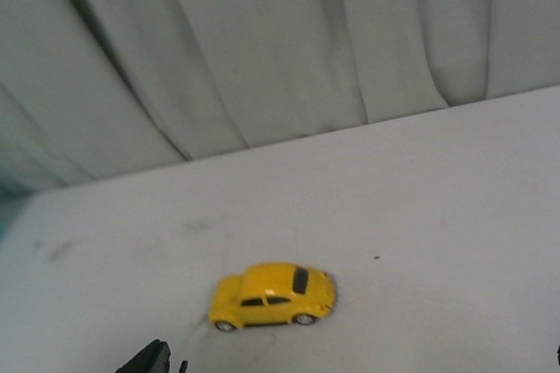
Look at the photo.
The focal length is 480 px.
the toy at 272,294 width (real): 4.7 centimeters
object length the toy at 272,294: 10.2 centimeters
